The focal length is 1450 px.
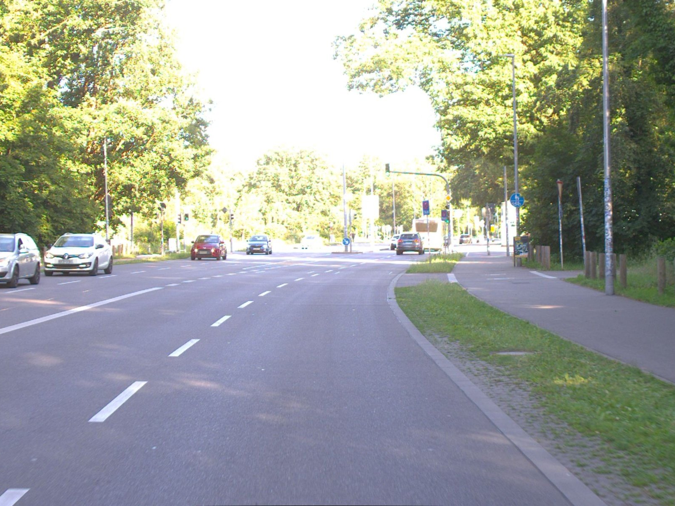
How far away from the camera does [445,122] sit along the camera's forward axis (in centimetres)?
7482

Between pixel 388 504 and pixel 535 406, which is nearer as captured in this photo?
pixel 388 504

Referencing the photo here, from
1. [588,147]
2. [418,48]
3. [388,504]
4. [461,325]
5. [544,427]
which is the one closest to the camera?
[388,504]

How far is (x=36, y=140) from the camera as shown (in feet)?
246

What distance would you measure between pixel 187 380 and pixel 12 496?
6491 mm

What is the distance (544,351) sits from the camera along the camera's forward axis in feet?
58.9

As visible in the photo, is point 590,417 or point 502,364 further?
point 502,364

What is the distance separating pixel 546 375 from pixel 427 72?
190 feet

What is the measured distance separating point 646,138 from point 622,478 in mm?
46460

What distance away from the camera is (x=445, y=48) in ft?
238

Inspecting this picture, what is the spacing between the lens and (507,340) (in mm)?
19348

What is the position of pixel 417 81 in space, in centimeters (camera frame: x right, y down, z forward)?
(391, -828, 7033)

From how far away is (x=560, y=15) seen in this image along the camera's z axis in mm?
71773

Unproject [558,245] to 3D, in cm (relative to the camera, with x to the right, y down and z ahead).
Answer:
(813, -29, 5326)

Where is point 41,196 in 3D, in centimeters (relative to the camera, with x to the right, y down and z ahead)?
(-1537, -292, 7478)

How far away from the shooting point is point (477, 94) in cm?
7221

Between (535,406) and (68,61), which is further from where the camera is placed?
(68,61)

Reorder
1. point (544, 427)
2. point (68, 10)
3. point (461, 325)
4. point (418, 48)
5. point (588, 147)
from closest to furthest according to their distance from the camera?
point (544, 427), point (461, 325), point (588, 147), point (418, 48), point (68, 10)

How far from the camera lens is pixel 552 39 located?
241 ft

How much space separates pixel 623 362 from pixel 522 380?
2254 millimetres

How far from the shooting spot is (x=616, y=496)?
8.37m

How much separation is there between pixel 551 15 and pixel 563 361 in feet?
189

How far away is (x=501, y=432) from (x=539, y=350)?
723 cm
